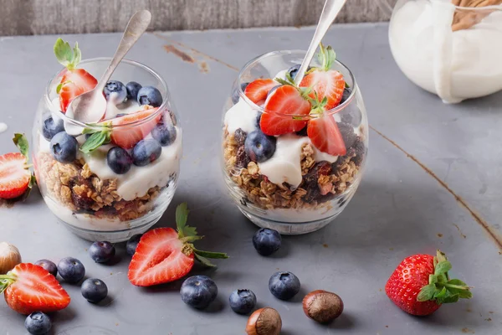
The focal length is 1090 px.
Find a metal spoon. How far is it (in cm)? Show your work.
Location: (95, 96)
Edges: (72, 131), (146, 10)
Size in the image = √((146 − 72)² + (131 − 10)²) = 142 px
Physical size ≈ 7.4 cm
Depth = focal length × physical size / size in the image = 1090 × 7.4 / 142 = 56.8 cm
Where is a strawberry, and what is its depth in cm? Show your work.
Location: (167, 253)
Edges: (129, 279), (197, 234)
Size in the image = √((197 − 129)² + (279 − 234)²) = 82 px
Physical size ≈ 4.3 cm
Depth = focal length × physical size / size in the image = 1090 × 4.3 / 82 = 57.2 cm
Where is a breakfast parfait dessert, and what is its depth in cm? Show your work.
Location: (107, 149)
Edges: (99, 59), (115, 239)
Size in the image = √((115 − 99)² + (239 − 59)²) = 181 px
Physical size ≈ 9.5 cm
Depth = focal length × physical size / size in the image = 1090 × 9.5 / 181 = 57.2 cm
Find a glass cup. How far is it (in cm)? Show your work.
Location: (294, 157)
Edges: (274, 52), (304, 233)
Size in the image = √((304 − 274)² + (233 − 52)²) = 183 px
Physical size ≈ 9.7 cm
Depth = focal length × physical size / size in the image = 1090 × 9.7 / 183 = 57.8 cm
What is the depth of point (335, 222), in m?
0.623
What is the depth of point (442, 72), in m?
0.700
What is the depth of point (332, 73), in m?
0.584
